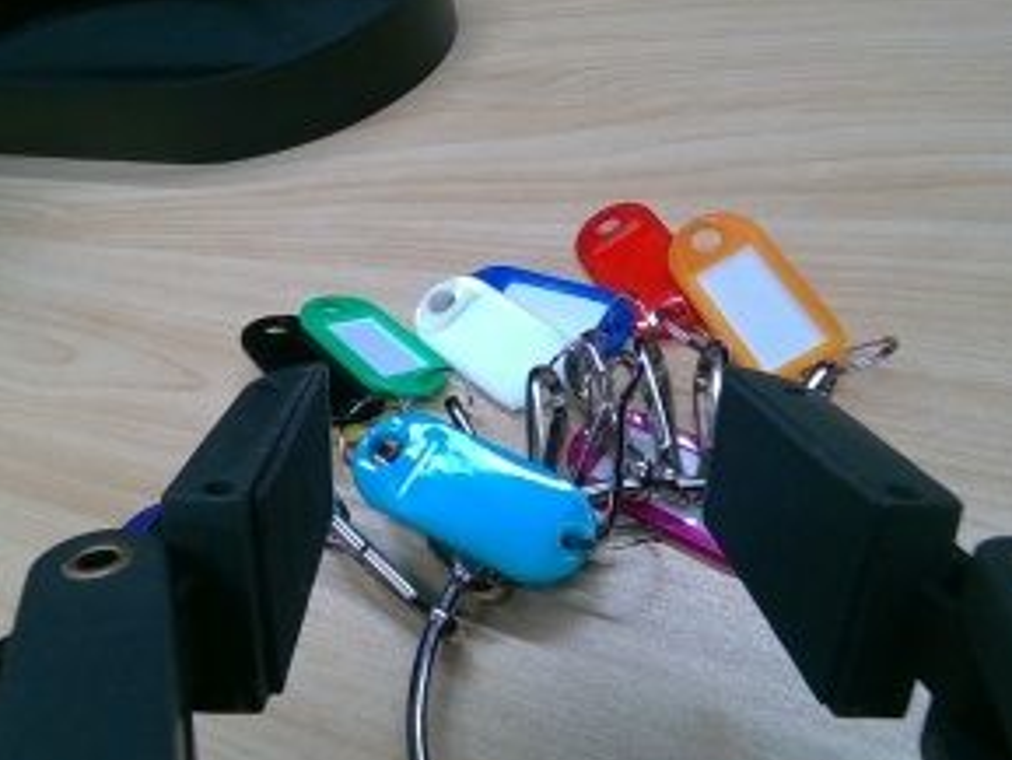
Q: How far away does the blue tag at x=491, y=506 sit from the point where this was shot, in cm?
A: 13.8
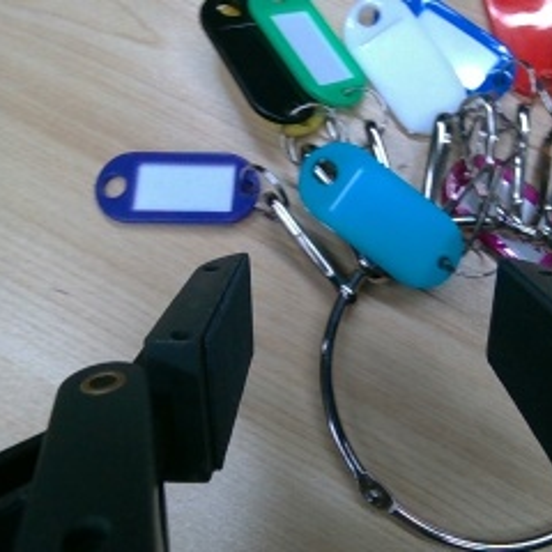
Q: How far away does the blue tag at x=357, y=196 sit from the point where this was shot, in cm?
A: 12.7
